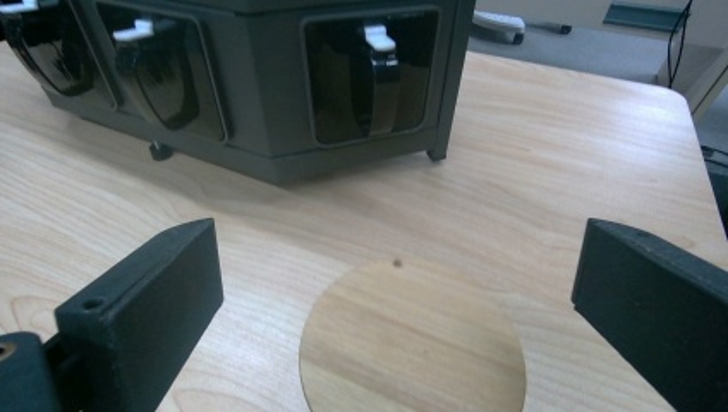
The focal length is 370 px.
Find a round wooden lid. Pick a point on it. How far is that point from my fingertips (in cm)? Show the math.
Where the fingertips would meet: at (392, 235), depth ≈ 11.2 cm
Round wooden lid: at (411, 345), depth ≈ 10.9 cm
Ahead = object depth − fingertip depth = 10.9 − 11.2 = -0.3 cm
Right of the fingertips ≈ 0.5 cm
Down from the fingertips ≈ 3.2 cm
Straight-line distance = √(ahead² + right² + down²) = √((-0.3)² + 0.5² + 3.2²) = 3.3 cm
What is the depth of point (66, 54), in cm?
25.5
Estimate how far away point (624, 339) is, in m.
0.08
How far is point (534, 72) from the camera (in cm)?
41.0
